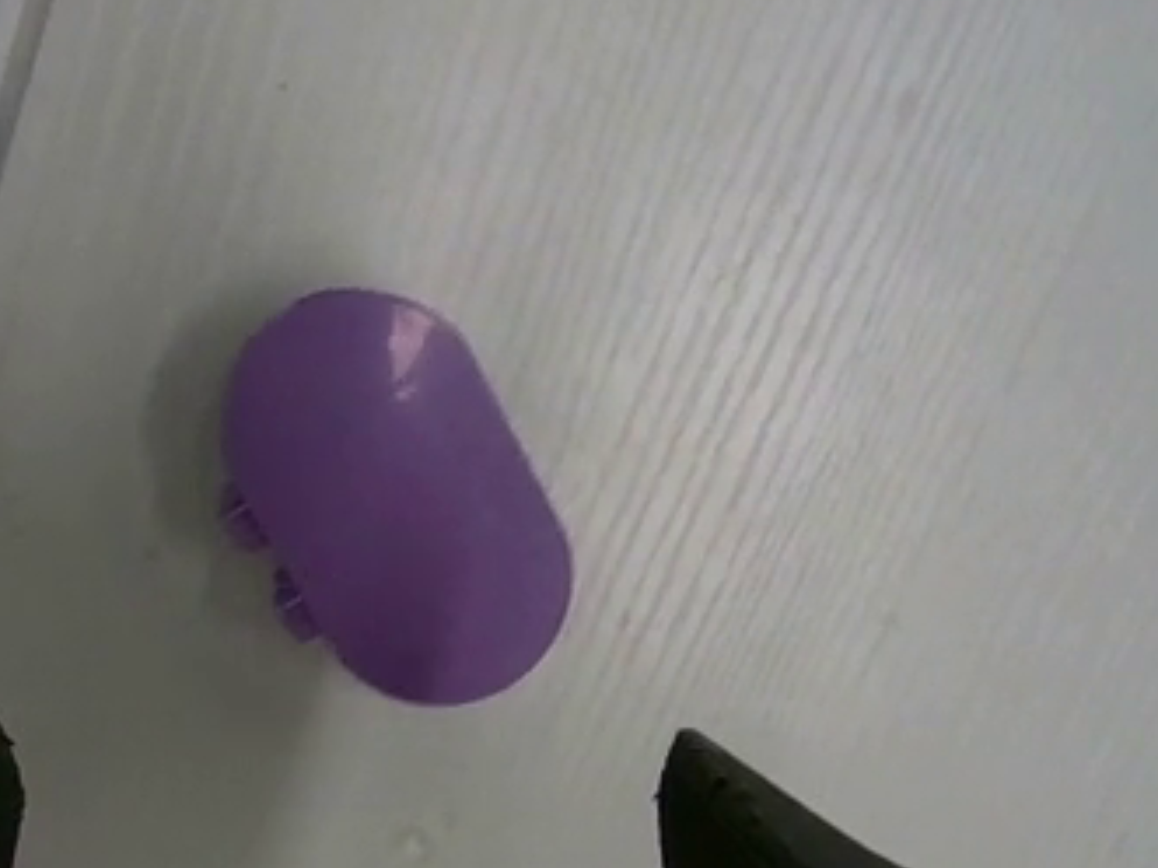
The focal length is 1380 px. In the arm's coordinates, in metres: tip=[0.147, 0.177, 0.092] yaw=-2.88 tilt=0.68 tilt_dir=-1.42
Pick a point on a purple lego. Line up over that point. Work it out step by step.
Purple lego: pixel (400, 509)
Where the gripper would land: (315, 647)
Error right in the picture ≈ 0.013 m
Error up in the picture ≈ 0.020 m
Picture right, in the arm's axes = (cos(yaw), sin(yaw)) = (cos(-2.88), sin(-2.88)) = (-0.966, -0.259)
Picture up, in the arm's axes = (-sin(yaw), cos(yaw)) = (0.259, -0.966)
Move = error right × picture right + error up × picture up = 0.013 × (-0.966, -0.259) + 0.020 × (0.259, -0.966) = (-0.007, -0.023) m
New position = tip + move = (0.147, 0.177) + (-0.007, -0.023) = (0.140, 0.154) m
Length of the move = √((-0.007)² + (-0.023)²) = 0.024 m
Lined up before moving (within 0.02 m)? 0.024 ≥ 0.02, so no
